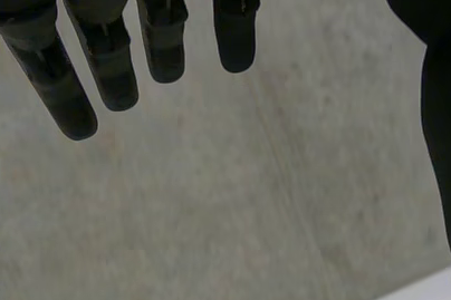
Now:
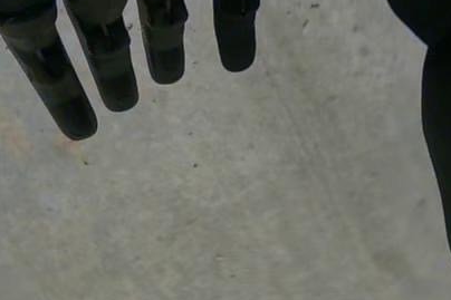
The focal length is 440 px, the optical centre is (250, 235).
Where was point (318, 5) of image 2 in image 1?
[297, 65]
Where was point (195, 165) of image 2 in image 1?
[198, 172]
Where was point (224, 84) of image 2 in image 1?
[224, 114]
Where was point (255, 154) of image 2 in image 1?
[241, 168]
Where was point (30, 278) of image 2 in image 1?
[71, 242]
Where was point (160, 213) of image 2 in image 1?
[169, 204]
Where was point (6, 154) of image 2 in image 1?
[62, 151]
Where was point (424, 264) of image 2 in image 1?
[358, 260]
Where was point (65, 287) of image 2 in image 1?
[95, 251]
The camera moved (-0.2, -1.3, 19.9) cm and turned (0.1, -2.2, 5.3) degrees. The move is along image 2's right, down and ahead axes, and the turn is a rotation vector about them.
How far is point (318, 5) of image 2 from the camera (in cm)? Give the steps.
In image 1: (297, 65)
Lens distortion: small
Without the rotation = (297, 65) rotated by (-0.1, 2.2, -5.3) degrees = (298, 61)
Disparity in y = 61 - 5 = 56 px
Pixels from centre = 61 - 235 = -174 px
Depth = (focal length · move down - pixels from centre · move ahead) / disparity = (440 · (-1.3) - (-174) · 19.9) / 56 = (-572 - (-3462.6)) / 56 = 2890.6 / 56 = 51.6 cm
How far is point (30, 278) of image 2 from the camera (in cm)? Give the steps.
In image 1: (71, 242)
Lens distortion: small
Without the rotation = (71, 242) rotated by (-0.1, 2.2, -5.3) degrees = (92, 258)
Disparity in x = 92 - 30 = 62 px
Pixels from centre = 92 - 250 = -158 px
Depth = (focal length · move right - pixels from centre · move ahead) / disparity = (440 · (-0.2) - (-158) · 19.9) / 62 = (-88 - (-3144.2)) / 62 = 3056.2 / 62 = 49.3 cm
